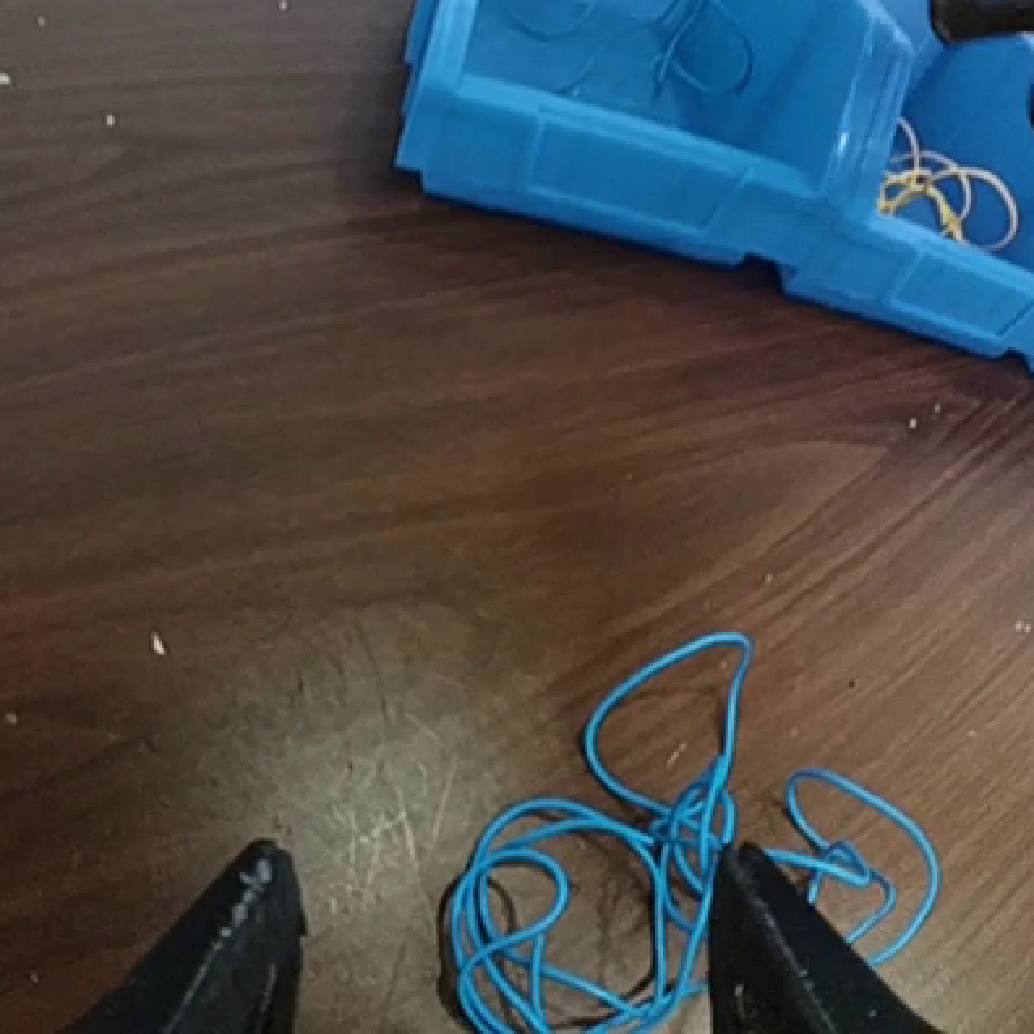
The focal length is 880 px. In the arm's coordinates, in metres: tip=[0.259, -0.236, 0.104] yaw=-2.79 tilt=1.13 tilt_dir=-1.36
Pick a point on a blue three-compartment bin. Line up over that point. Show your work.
Blue three-compartment bin: pixel (672, 53)
Where the gripper would land: (372, 953)
Offset right in the image ≈ 0.114 m
Offset up in the image ≈ 0.409 m
Image right, in the arm's axes = (cos(yaw), sin(yaw)) = (cos(-2.79), sin(-2.79)) = (-0.939, -0.344)
Image up, in the arm's axes = (-sin(yaw), cos(yaw)) = (0.344, -0.939)
Move = offset right × image right + offset up × image up = 0.114 × (-0.939, -0.344) + 0.409 × (0.344, -0.939) = (0.034, -0.423) m
Target = tip + move = (0.259, -0.236) + (0.034, -0.423) = (0.293, -0.659) m
Length of the move = √(0.034² + (-0.423)²) = 0.424 m
Lined up to begin with (within 0.02 m)? 0.424 ≥ 0.02, so no
